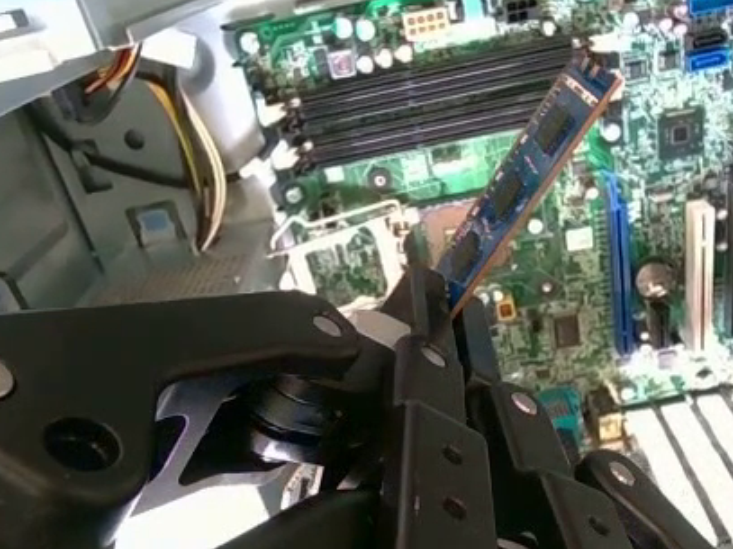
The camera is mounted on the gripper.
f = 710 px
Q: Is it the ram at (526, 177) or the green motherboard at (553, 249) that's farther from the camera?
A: The green motherboard.
